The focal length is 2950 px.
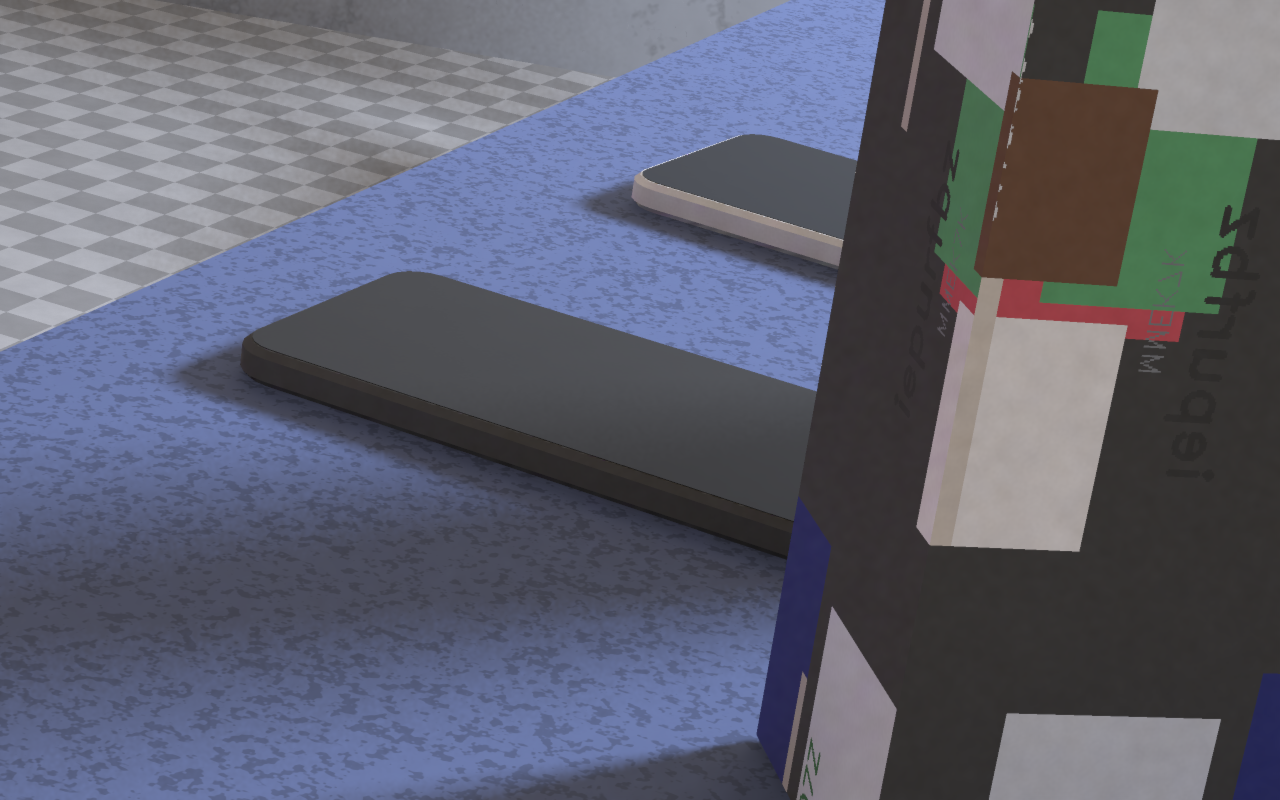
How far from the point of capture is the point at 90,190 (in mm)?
2918

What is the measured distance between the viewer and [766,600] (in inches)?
22.22

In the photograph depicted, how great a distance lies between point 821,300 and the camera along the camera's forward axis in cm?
74.0

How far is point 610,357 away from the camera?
2.147 feet

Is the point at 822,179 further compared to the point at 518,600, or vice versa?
the point at 822,179

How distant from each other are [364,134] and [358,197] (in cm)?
249.6

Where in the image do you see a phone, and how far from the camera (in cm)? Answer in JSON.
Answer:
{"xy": [553, 400], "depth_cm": 62.4}

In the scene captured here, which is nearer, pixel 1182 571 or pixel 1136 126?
pixel 1136 126

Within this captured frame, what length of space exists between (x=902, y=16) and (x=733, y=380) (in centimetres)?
20.5

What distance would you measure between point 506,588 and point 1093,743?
140 millimetres

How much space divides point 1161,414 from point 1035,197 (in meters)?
0.04

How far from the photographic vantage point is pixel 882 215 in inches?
18.08

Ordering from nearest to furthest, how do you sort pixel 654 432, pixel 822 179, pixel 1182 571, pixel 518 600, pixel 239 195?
pixel 1182 571 < pixel 518 600 < pixel 654 432 < pixel 822 179 < pixel 239 195

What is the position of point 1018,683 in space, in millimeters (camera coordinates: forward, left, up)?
(444, -57, -43)

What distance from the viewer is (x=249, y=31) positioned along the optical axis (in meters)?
3.58

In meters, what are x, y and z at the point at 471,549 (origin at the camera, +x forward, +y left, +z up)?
(0.567, 0.032, -0.029)

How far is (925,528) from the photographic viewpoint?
433mm

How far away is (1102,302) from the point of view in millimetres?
422
